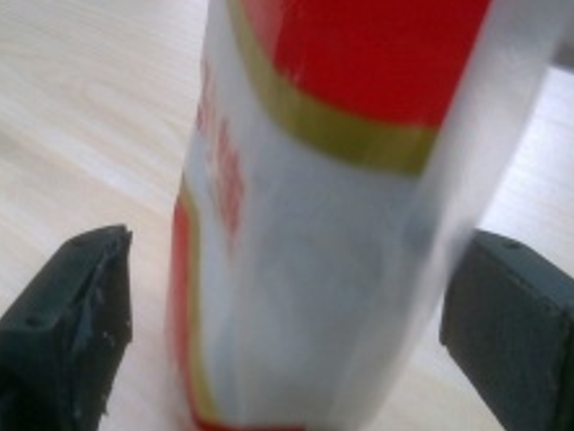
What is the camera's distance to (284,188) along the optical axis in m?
0.067

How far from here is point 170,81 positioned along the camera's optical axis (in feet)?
1.218

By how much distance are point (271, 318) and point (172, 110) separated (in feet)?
0.933

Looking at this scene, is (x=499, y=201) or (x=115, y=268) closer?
(x=115, y=268)

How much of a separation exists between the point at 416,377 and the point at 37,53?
0.327 meters

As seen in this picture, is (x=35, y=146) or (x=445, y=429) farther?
(x=35, y=146)

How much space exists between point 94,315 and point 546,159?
343mm

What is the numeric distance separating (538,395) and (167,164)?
24.1 centimetres

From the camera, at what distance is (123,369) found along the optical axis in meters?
0.188

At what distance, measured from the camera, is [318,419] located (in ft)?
0.343

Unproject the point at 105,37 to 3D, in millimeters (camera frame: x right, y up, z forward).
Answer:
(-137, 134, 417)

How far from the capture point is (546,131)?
39.4 cm

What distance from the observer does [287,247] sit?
0.070m

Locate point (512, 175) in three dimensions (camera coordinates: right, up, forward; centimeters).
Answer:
(13.0, 2.3, 34.0)

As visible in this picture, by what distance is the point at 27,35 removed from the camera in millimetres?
400

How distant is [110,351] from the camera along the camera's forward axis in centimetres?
8.6

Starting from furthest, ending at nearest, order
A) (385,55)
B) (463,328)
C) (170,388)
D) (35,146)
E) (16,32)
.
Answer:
(16,32)
(35,146)
(170,388)
(463,328)
(385,55)

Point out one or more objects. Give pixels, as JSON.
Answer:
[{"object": "blurred pouch", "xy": [336, 175]}]
